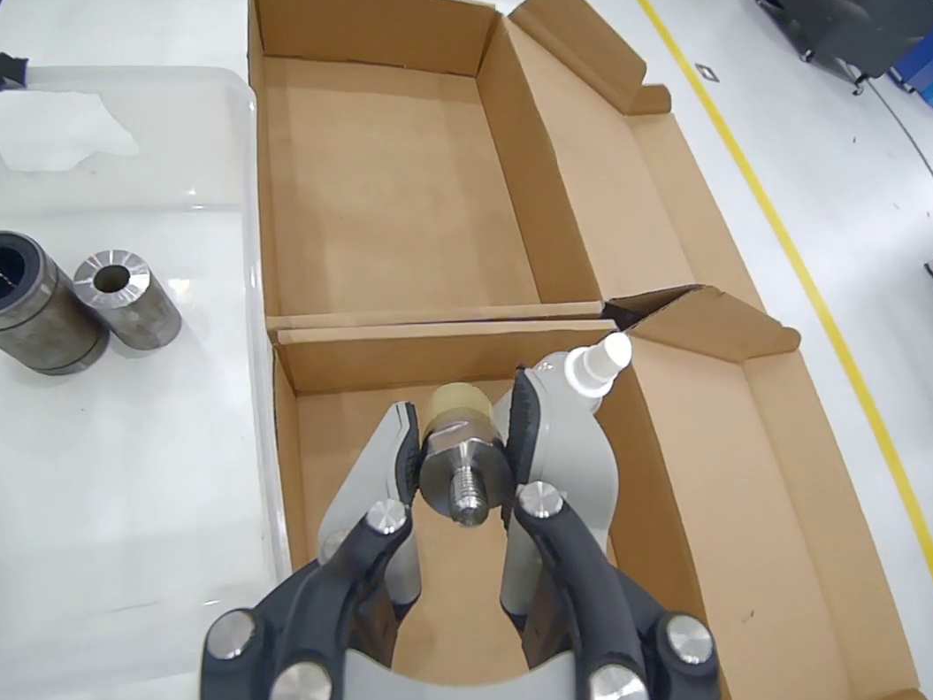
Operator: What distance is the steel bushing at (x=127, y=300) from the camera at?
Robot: roughly 22.3 cm
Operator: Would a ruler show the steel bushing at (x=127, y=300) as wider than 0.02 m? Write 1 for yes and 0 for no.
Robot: 1
